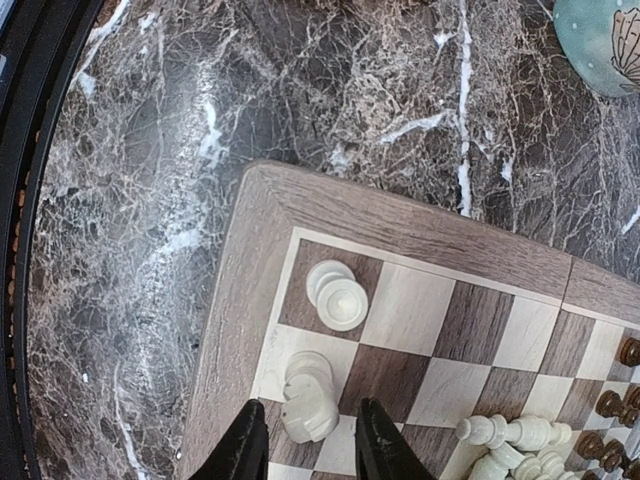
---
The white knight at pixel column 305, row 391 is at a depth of 9.3 cm.
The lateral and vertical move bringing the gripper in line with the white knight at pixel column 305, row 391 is 0.2 cm to the left and 0.8 cm up.
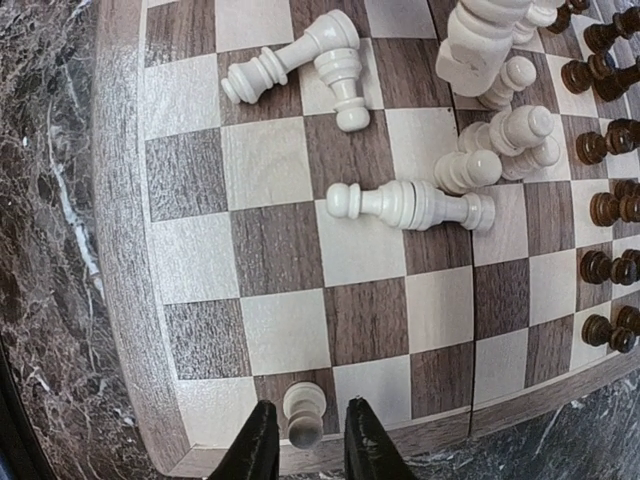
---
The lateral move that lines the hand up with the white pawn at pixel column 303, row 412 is 0.3 cm to the left.
